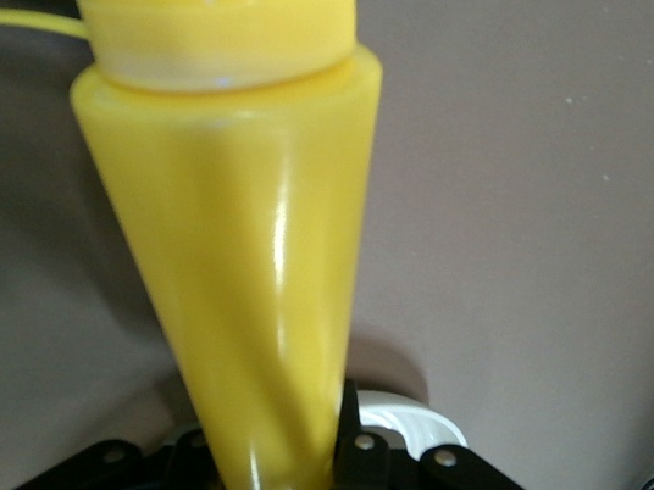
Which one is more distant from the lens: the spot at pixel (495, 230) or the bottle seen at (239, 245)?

spot at pixel (495, 230)

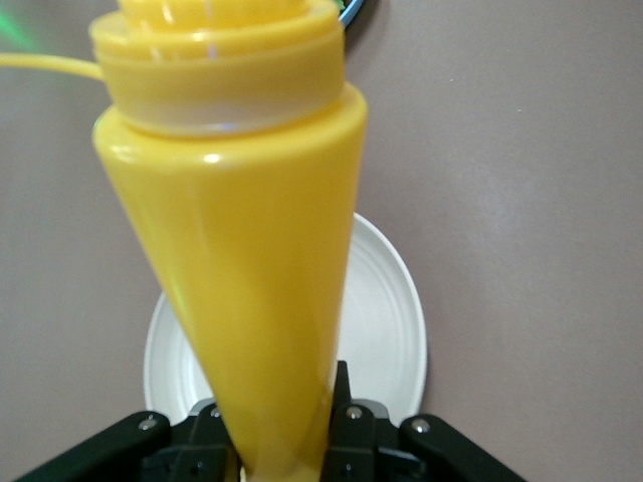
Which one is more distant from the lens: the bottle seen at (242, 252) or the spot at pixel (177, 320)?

spot at pixel (177, 320)

